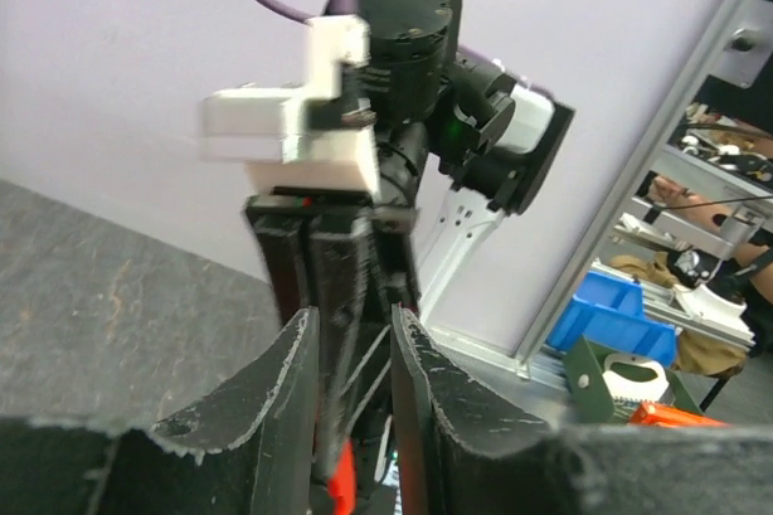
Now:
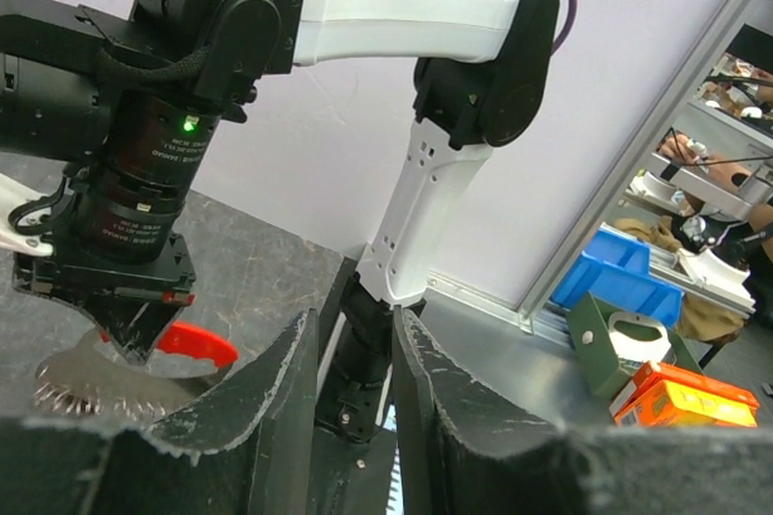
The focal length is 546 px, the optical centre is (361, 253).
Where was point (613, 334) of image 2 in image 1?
[609, 376]
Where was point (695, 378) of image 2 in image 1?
[690, 418]
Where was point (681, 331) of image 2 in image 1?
[684, 367]
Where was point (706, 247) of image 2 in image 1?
[701, 281]
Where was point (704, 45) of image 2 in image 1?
[673, 95]
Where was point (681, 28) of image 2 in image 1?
[647, 84]
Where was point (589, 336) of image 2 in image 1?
[585, 380]
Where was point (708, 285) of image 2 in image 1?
[705, 320]
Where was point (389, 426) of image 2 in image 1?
[389, 481]
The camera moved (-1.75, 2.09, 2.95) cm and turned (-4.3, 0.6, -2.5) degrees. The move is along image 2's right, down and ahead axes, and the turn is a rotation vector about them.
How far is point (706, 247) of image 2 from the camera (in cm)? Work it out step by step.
Same point in image 1: (701, 281)
Lens distortion: small
Corrected for the turn = (701, 281) rotated by (4.3, -0.6, 2.5) degrees = (692, 255)
Disparity in x = 692 - 706 = -14 px
Pixels from centre = 692 - 361 = 331 px
Depth = (focal length * move right - pixels from centre * move ahead) / disparity = (546 * (-1.75) - 331 * 2.95) / (-14) = (-955.5 - 976.45) / (-14) = -1931.95 / (-14) = 138.0 cm
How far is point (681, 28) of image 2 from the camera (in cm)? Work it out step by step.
Same point in image 1: (647, 84)
Lens distortion: small
Corrected for the turn = (647, 84) rotated by (4.3, -0.6, 2.5) degrees = (655, 52)
Disparity in x = 655 - 681 = -26 px
Pixels from centre = 655 - 361 = 294 px
Depth = (focal length * move right - pixels from centre * move ahead) / disparity = (546 * (-1.75) - 294 * 2.95) / (-26) = (-955.5 - 867.3) / (-26) = -1822.8 / (-26) = 70.1 cm
